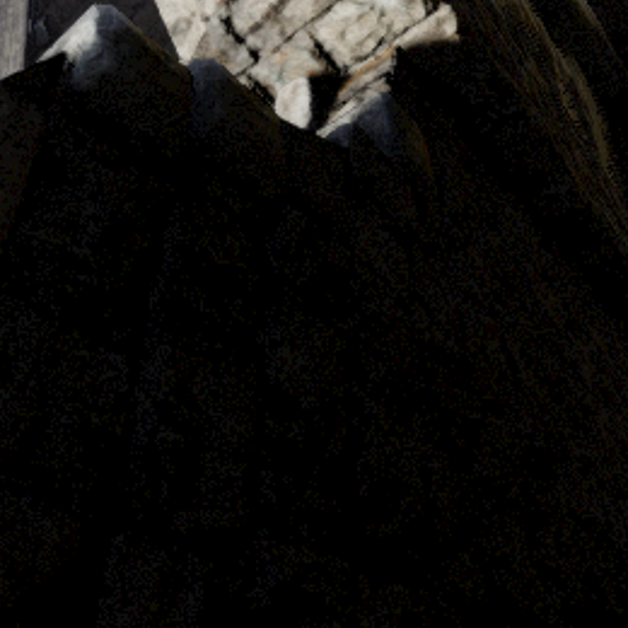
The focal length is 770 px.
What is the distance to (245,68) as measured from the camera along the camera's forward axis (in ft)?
14.2

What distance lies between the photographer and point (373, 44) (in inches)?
167

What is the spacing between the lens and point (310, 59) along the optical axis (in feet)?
14.1

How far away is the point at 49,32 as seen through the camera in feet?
28.1

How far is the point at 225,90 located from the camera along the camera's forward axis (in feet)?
8.13

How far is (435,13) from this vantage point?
4.11 metres

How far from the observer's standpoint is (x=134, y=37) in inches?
86.4
